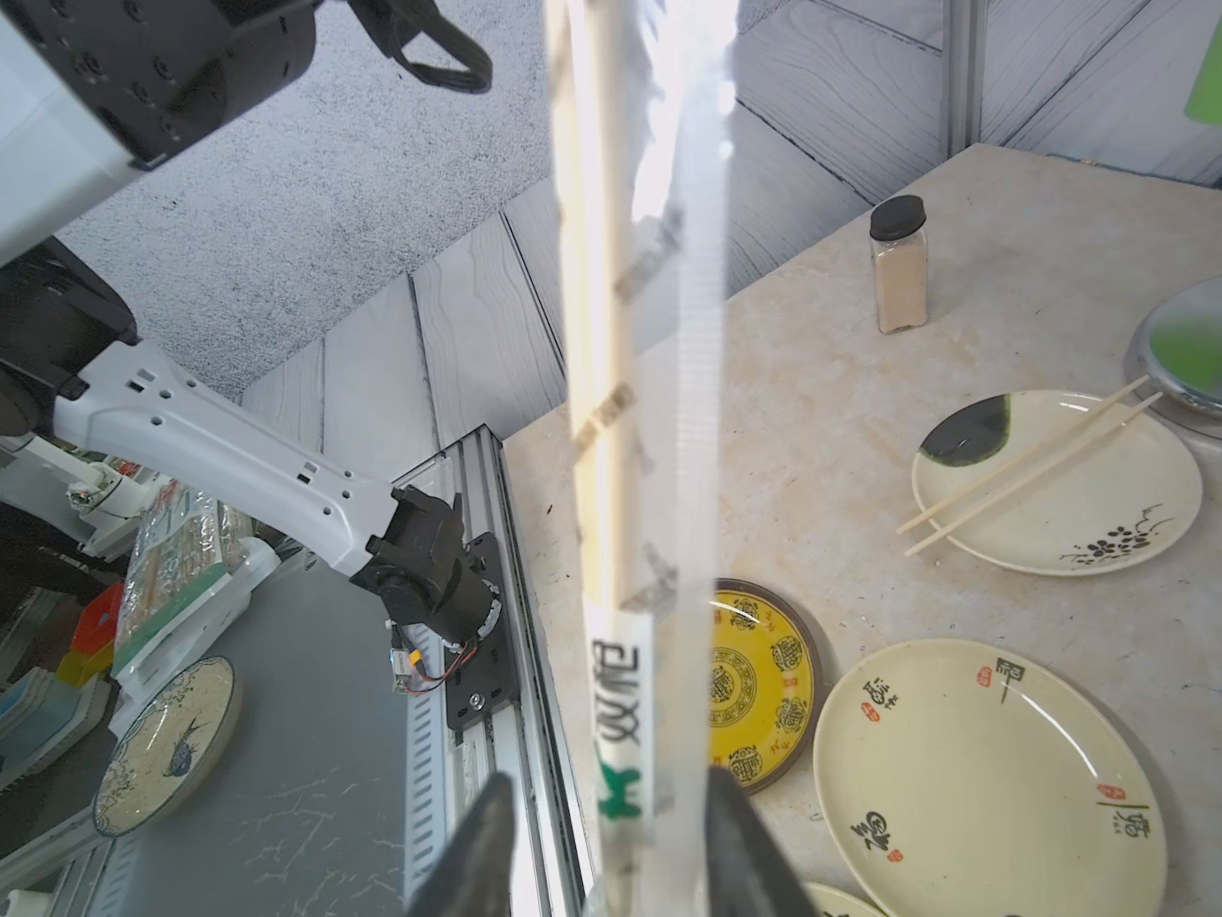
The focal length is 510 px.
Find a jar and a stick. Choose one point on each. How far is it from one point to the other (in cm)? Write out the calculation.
Jar: at (898, 218), depth ≈ 43.5 cm
Stick: at (1152, 399), depth ≈ 34.5 cm
Gap in the image plane ≈ 19.8 cm
Depth gap = 43.5 − 34.5 = 9.0 cm
Distance = √(gap in the image plane² + depth gap²) = √(19.8² + 9.0²) = 21.7 cm
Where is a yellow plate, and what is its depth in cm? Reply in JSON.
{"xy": [766, 660], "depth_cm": 36.7}
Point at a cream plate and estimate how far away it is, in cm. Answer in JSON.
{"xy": [990, 807], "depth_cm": 27.2}
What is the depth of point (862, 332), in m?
0.522
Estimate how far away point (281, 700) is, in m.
0.556
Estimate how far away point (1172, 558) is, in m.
0.305
